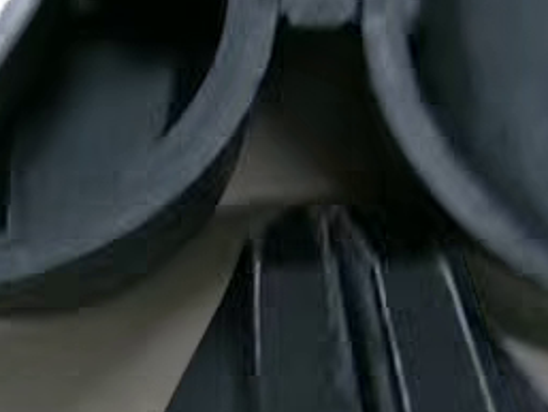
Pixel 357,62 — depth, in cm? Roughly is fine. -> About 9 centimetres
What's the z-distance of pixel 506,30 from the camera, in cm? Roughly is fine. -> About 10 centimetres
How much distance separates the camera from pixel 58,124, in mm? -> About 93 millimetres
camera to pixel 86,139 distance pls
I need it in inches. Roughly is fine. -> About 4 inches
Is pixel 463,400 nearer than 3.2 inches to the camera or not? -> Yep
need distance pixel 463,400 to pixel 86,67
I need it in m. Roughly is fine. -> About 0.06 metres
